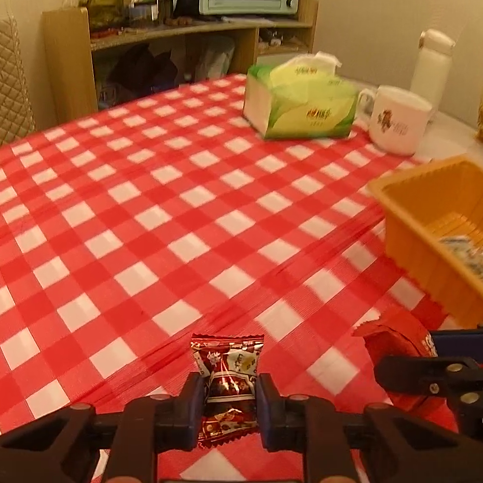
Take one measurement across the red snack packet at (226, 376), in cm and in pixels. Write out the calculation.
True size ≈ 4.5 cm
Edges: (225, 441), (227, 336)
Size in the image = √((227 − 225)² + (441 − 336)²) = 105 px
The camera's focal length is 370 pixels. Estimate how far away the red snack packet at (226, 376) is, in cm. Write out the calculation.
Distance from the camera = focal length × true size ÷ size in the image = 370 × 4.5 ÷ 105 = 15.9 cm
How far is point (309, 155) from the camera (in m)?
0.437
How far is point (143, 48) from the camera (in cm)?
108.2
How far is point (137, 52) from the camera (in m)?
1.086
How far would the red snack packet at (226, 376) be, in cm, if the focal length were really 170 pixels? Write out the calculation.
Distance from the camera = focal length × true size ÷ size in the image = 170 × 4.5 ÷ 105 = 7.3 cm
